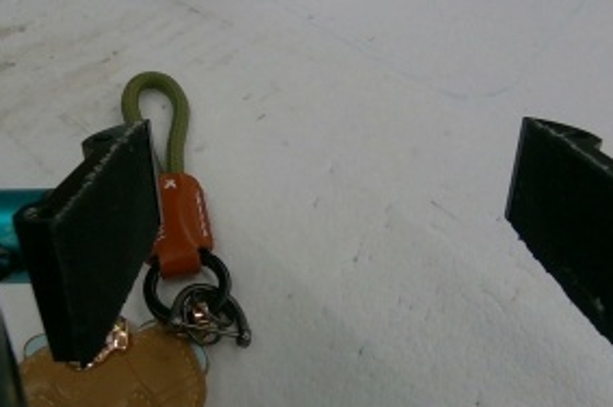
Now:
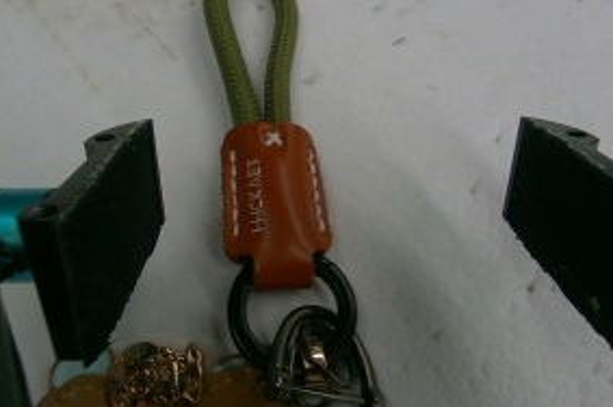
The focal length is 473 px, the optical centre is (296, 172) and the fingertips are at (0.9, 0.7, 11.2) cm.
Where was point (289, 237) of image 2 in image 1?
[181, 241]
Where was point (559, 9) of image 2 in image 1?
[372, 84]
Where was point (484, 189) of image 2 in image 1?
[322, 202]
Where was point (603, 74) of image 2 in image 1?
[403, 121]
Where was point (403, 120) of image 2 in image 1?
[265, 166]
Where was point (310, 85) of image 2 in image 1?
[200, 152]
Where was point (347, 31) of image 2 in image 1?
[225, 114]
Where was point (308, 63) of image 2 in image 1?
[198, 138]
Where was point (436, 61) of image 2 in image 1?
[287, 127]
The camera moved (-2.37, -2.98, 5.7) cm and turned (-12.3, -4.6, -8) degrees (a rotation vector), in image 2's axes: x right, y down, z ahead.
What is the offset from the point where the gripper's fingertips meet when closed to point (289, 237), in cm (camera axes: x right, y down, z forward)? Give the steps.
In image 1: (181, 241)
Lens distortion: small
Without the rotation = (181, 241) rotated by (12.3, 4.6, 8) degrees = (220, 125)
Disparity in y = 125 − 237 = -112 px
Pixels from centre = 125 − 172 = -47 px
Depth = (focal length × move down − pixels from centre × move ahead) ÷ disparity = (473 × (-2.98) − (-47) × 5.7) ÷ (-112) = (-1409.54 − (-267.9)) ÷ (-112) = -1141.64 ÷ (-112) = 10.2 cm
Right of the camera = (x − centre x) × depth ÷ focal length = (289 − 296) × 10.2 ÷ 473 = -0.2 cm
Down from the camera = (y − centre y) × depth ÷ focal length = (237 − 172) × 10.2 ÷ 473 = 1.4 cm
From the fingertips = (right, down, depth) − fingertips = (-0.2, 1.4, 10.2) − (0.9, 0.7, 11.2) = (-1.1, 0.7, -1.0) cm
Is that point where the fingertips would close? yes
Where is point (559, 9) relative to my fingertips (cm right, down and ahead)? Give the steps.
In image 1: (372, 84)
Lens distortion: small
Without the rotation = (372, 84) rotated by (12.3, 4.6, 8) degrees = (438, -14)
Disparity in x = 438 − 559 = -121 px
Pixels from centre = 438 − 296 = 142 px
Depth = (focal length × move right − pixels from centre × move ahead) ÷ disparity = (473 × (-2.37) − 142 × 5.7) ÷ (-121) = (-1121.01 − 809.4) ÷ (-121) = -1930.41 ÷ (-121) = 16.0 cm
Right of the camera = (x − centre x) × depth ÷ focal length = (559 − 296) × 16.0 ÷ 473 = 8.9 cm
Down from the camera = (y − centre y) × depth ÷ focal length = (9 − 172) × 16.0 ÷ 473 = -5.5 cm
From the fingertips = (right, down, depth) − fingertips = (8.9, -5.5, 16.0) − (0.9, 0.7, 11.2) = (8.0, -6.2, 4.8) cm
Is that point where the fingertips would close? no
